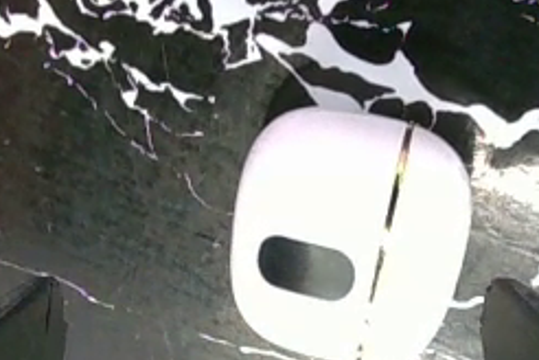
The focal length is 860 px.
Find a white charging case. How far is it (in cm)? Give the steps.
Position in the image: (349, 235)
Endpoints: (235, 214), (461, 260)
Span in pixels = sqrt((461 - 235)**2 + (260 - 214)**2) = 231 px
Actual span ~ 4.3 cm
Depth = focal length * actual span / span in pixels = 860 * 4.3 / 231 = 16.0 cm
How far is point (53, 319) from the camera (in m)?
0.14
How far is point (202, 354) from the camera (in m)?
0.21
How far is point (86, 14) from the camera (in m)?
0.17
